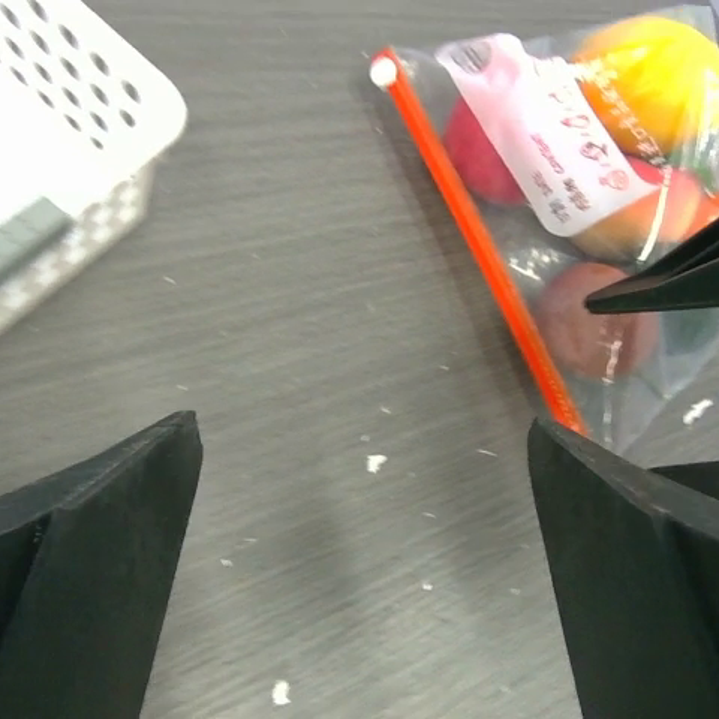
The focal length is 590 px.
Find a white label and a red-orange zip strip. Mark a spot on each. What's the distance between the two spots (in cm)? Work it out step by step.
White label: at (569, 168), depth ~ 29.3 cm
Red-orange zip strip: at (456, 195), depth ~ 32.3 cm
Gap across the image ~ 5.3 cm
Depth gap = 32.3 - 29.3 = 3.0 cm
Distance = sqrt(gap across the image**2 + depth gap**2) = sqrt(5.3**2 + 3.0**2) = 6.1 cm
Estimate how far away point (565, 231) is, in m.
0.296
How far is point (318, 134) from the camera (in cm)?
33.9
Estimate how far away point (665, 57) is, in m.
0.297
